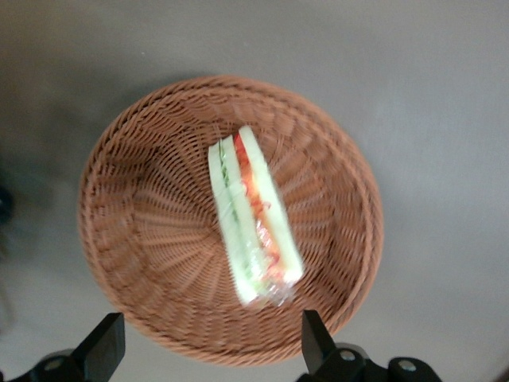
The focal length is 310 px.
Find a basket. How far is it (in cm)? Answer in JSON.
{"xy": [151, 232], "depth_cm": 34.0}
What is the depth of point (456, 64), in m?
0.28
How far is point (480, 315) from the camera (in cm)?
34.7
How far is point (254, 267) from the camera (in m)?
0.22
